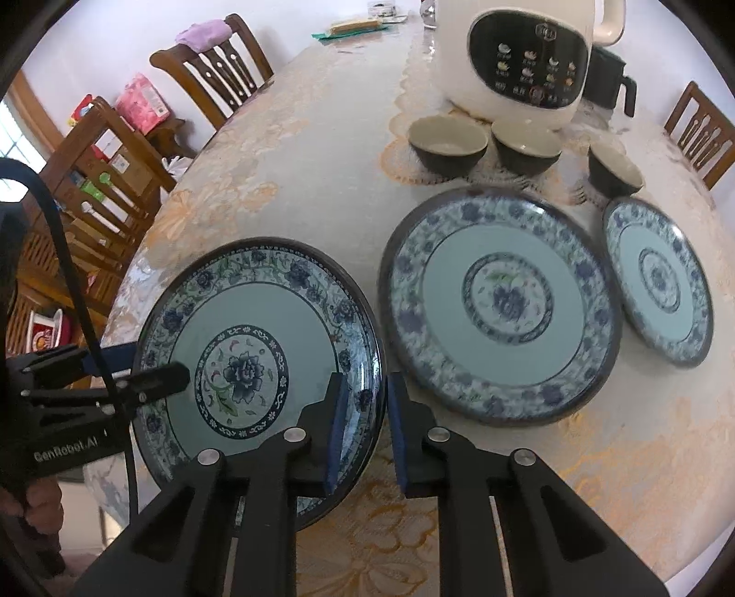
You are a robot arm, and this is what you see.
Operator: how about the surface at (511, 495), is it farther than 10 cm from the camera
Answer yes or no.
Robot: No
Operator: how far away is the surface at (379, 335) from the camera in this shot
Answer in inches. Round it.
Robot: About 5 in
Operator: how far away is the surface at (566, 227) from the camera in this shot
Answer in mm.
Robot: About 151 mm
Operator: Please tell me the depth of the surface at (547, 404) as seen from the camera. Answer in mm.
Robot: About 115 mm
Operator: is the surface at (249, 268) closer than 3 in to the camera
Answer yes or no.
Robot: No
